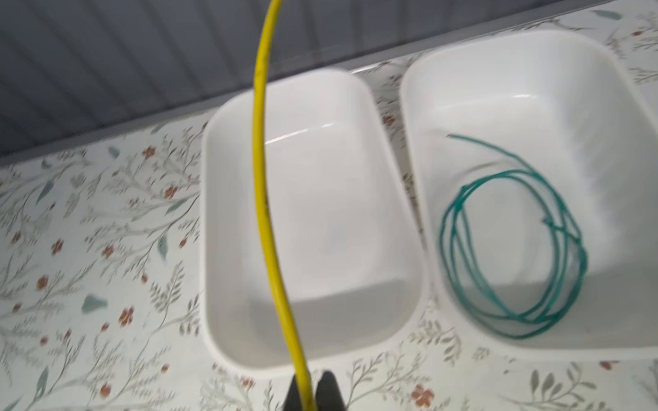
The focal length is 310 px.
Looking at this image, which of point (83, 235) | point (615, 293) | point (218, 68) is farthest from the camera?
point (218, 68)

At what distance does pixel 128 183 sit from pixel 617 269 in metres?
0.488

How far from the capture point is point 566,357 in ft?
0.568

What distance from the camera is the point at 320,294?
0.273 meters

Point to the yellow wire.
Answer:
[261,209]

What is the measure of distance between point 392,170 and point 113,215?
327 millimetres

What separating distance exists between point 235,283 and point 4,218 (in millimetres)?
363

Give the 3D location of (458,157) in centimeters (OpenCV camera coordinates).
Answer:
(12.3, -4.3, 30.6)

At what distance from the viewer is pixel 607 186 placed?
0.260 m

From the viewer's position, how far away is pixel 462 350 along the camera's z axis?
0.239 meters

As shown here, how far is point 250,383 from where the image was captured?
0.253m

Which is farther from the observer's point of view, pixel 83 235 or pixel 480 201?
pixel 83 235

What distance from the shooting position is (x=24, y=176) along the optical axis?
415 millimetres

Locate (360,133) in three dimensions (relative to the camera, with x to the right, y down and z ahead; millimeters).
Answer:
(31, -68, 323)

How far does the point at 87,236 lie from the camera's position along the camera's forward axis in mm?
349

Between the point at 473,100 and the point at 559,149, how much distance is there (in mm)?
87

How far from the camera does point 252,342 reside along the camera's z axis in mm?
243
